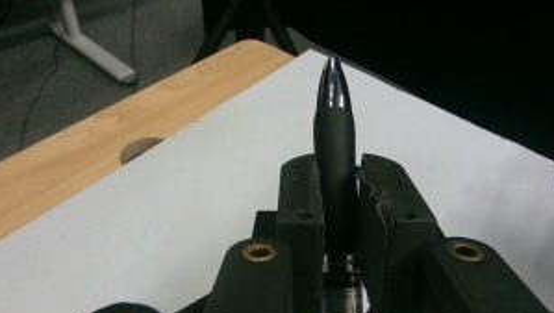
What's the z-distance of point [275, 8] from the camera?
140.1 cm.
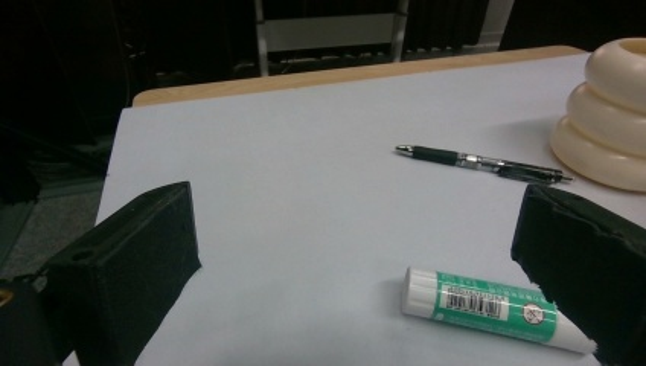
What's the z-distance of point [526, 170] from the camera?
27.9 cm.
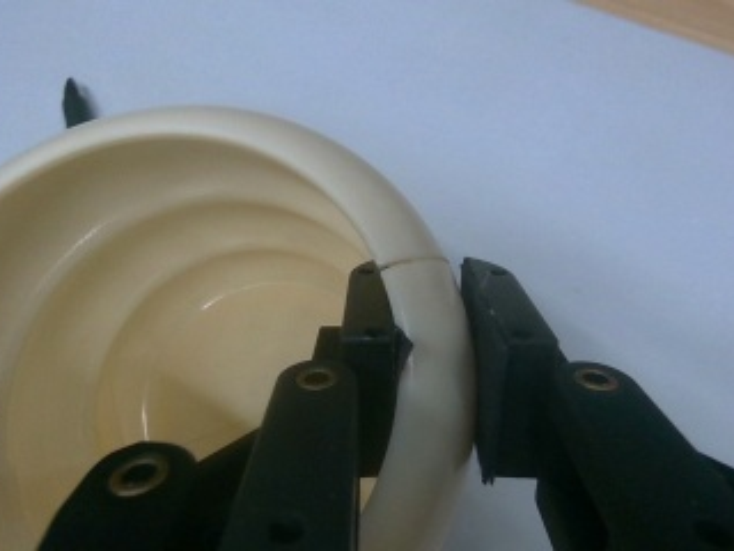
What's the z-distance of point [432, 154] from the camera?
21.8 cm.
